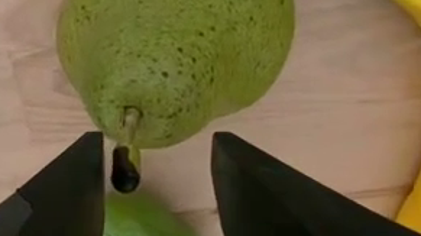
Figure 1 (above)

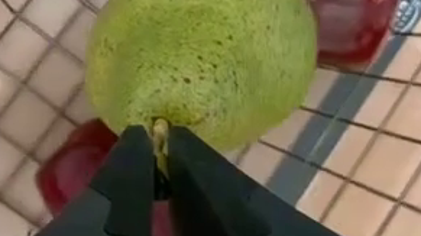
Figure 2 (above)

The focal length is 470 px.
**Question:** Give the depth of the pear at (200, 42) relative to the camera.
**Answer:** 0.123 meters

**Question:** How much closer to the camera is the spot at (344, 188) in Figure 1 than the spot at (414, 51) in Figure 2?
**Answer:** 0.084 meters

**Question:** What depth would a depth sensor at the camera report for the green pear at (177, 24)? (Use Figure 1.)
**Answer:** 0.120 meters

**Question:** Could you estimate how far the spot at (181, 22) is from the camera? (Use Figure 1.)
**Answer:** 0.121 meters

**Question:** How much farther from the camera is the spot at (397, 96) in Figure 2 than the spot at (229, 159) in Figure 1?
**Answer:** 0.235 meters

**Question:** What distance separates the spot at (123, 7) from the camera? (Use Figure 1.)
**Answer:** 0.124 meters

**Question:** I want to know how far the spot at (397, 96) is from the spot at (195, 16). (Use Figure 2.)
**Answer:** 0.237 meters

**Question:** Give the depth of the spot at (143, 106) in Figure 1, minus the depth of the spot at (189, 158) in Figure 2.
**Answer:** 0.022 meters

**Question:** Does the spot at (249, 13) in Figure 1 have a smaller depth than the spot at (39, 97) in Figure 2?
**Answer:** yes

